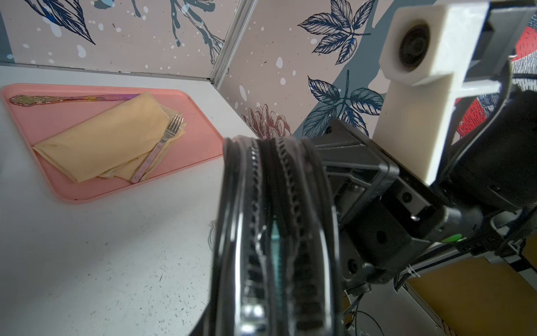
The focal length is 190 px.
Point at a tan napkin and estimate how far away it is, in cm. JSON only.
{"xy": [103, 147], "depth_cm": 36.6}
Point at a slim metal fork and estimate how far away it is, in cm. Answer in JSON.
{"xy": [172, 130], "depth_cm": 49.3}
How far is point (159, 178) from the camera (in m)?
0.406
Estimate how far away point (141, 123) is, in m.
0.454
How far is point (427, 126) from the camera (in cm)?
10.3
